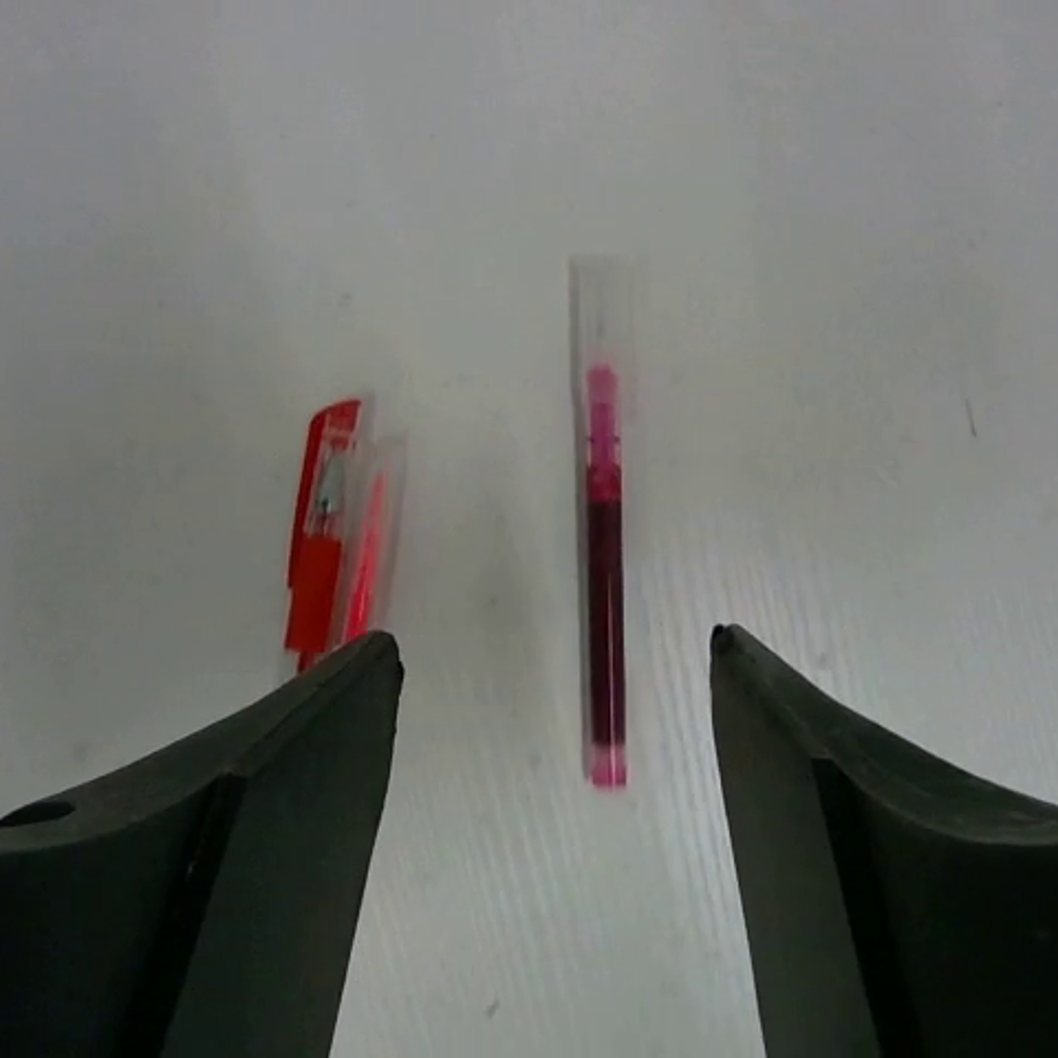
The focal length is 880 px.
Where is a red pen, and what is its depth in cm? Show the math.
Position in the image: (602, 281)
Edge pixels: (601, 258), (601, 787)
Apparent size = 787 - 258 = 529 px
Actual size ≈ 14.4 cm
Distance from the camera = focal length * actual size / apparent size = 880 * 14.4 / 529 = 24.0 cm
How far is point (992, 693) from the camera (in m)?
0.25
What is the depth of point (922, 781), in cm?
8.2
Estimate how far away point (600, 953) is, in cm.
23.1
